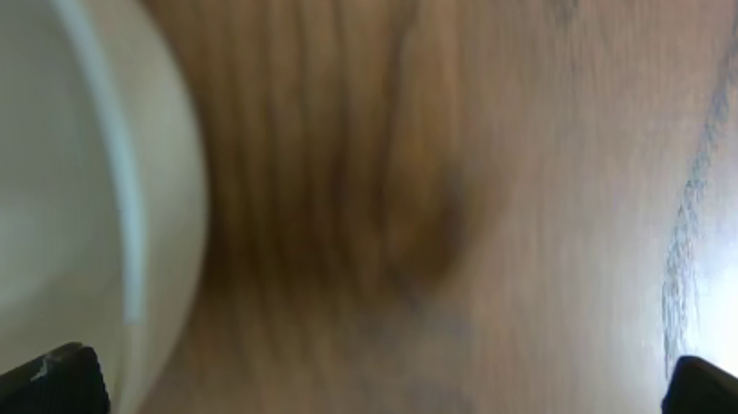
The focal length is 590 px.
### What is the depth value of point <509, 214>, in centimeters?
14.5 cm.

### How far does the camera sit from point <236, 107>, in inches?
6.0 in.

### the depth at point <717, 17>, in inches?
5.1 in.

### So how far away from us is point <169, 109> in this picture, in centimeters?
14.6 cm.

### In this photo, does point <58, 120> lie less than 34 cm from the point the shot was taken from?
Yes.

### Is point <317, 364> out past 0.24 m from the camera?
No.

